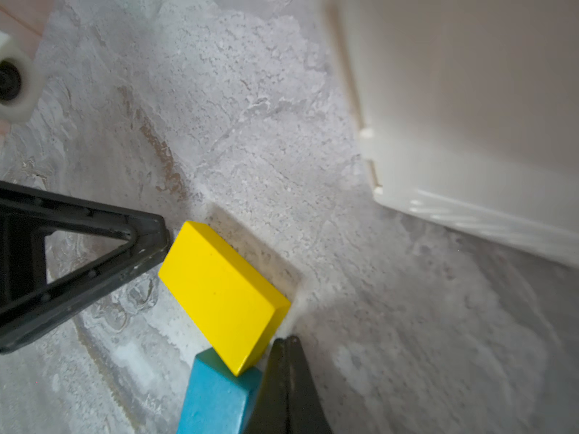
### Can you tell if pixel (141, 357) is more than 7 in away from the camera?
No.

### Distance from camera to the blue neck block @ (214, 398): does it exceed 5.1 in?
No.

### From the camera's point of view, which is nearer: pixel (23, 417) or pixel (272, 311)?
Pixel (272, 311).

### As seen in the photo, which lies farther from the camera: pixel (410, 260) or pixel (168, 95)?
Pixel (168, 95).

